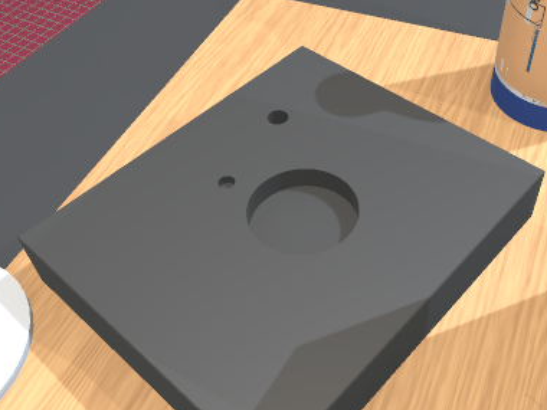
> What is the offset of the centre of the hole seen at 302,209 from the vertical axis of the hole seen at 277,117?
2 inches
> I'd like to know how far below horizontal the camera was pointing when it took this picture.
49 degrees
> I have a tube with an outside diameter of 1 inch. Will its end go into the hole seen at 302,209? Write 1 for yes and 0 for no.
1
